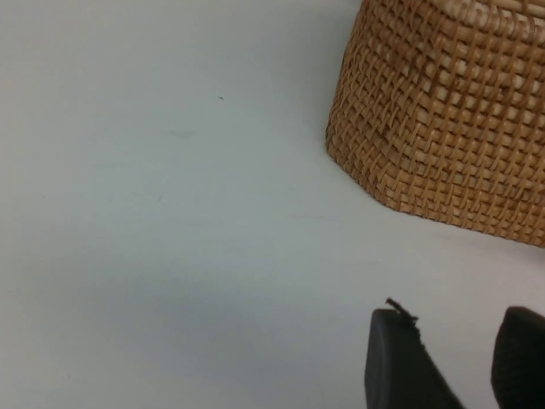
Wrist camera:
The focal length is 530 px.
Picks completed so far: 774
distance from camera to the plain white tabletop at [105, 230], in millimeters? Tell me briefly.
I'd say 262 mm.
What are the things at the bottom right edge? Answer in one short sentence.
They are the black fingers of a gripper.
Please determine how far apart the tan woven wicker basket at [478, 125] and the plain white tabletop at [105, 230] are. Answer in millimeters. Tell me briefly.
Best guess: 196 mm.
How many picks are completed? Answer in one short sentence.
774 picks have been completed so far.
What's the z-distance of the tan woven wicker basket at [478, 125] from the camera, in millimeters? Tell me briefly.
Roughly 273 mm from the viewpoint.
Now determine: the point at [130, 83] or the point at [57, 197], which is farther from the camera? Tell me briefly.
Farther: the point at [130, 83]
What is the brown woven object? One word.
Basket
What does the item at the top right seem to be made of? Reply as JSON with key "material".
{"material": "wicker"}
